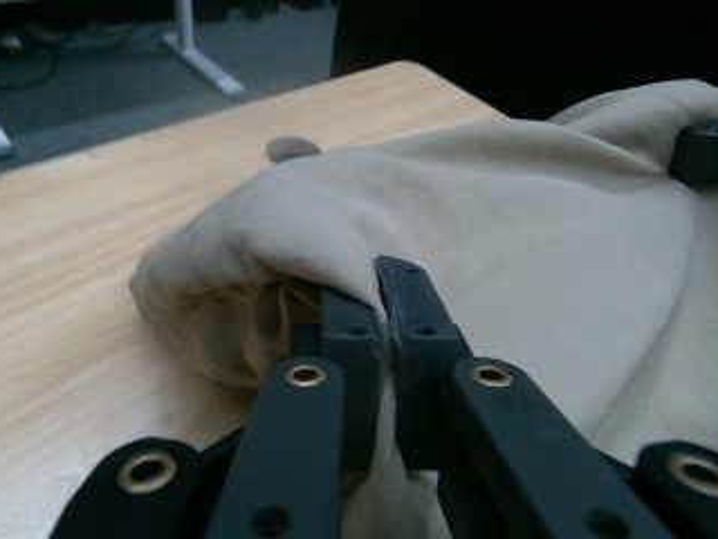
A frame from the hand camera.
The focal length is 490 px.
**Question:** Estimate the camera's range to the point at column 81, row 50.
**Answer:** That's 1.727 m.

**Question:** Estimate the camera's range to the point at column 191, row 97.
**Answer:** That's 1.660 m.

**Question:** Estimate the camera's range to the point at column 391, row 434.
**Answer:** That's 0.084 m.

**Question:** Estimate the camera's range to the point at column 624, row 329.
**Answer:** That's 0.154 m.

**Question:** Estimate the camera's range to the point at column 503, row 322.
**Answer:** That's 0.144 m.

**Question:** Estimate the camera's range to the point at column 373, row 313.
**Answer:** That's 0.091 m.

